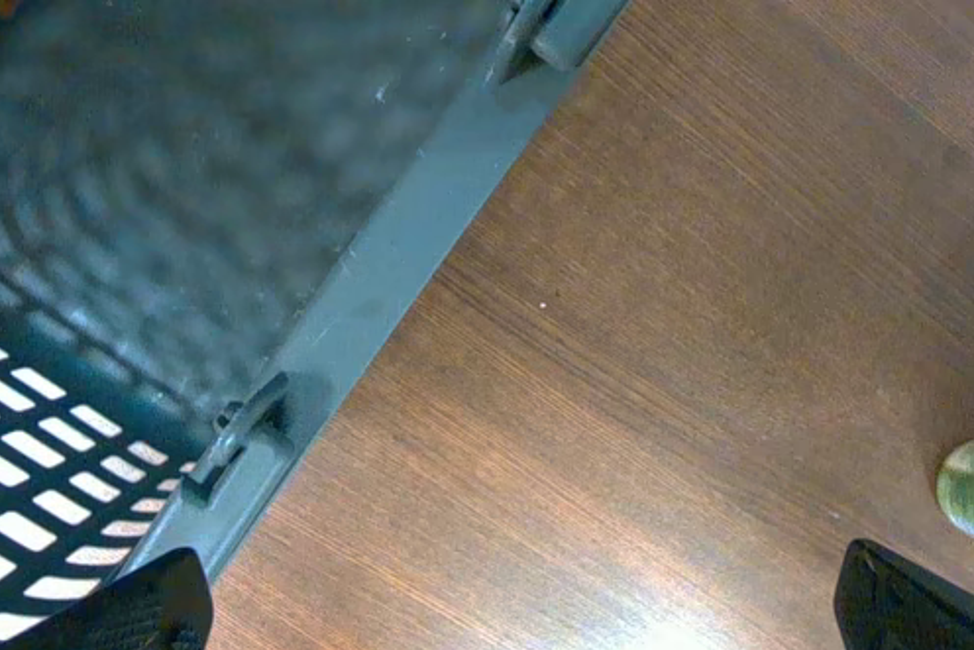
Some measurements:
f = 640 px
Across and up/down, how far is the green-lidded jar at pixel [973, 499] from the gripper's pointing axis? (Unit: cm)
Right by 28.0 cm, down by 18.4 cm

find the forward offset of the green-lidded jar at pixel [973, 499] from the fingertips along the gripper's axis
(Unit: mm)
246 mm

